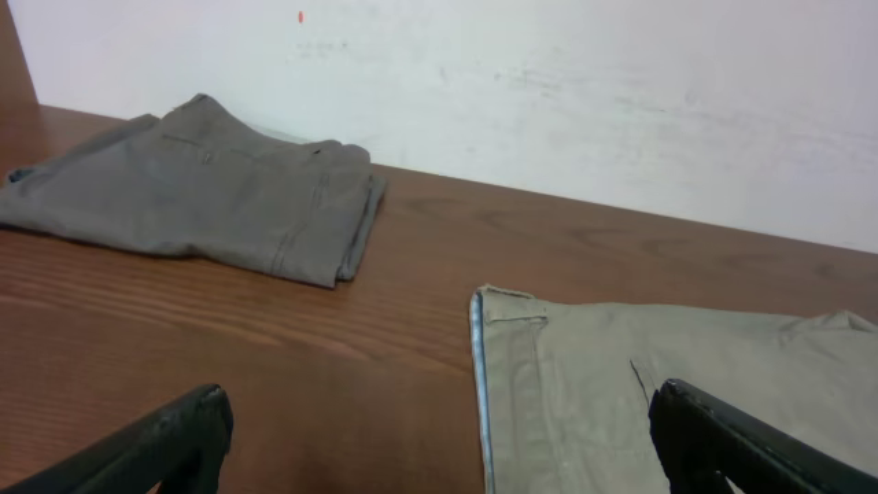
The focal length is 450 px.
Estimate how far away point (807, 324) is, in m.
0.449
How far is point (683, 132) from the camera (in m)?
0.560
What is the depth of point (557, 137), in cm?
57.4
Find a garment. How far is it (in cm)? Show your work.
Pixel: (181, 185)
Opposite edges: (65, 154), (374, 210)
Size in pixels = sqrt((374 - 65)**2 + (210 - 154)**2) = 314 px
Physical size ~ 30.6 cm
Distance from the camera = focal length * physical size / size in pixels = 450 * 30.6 / 314 = 43.9 cm
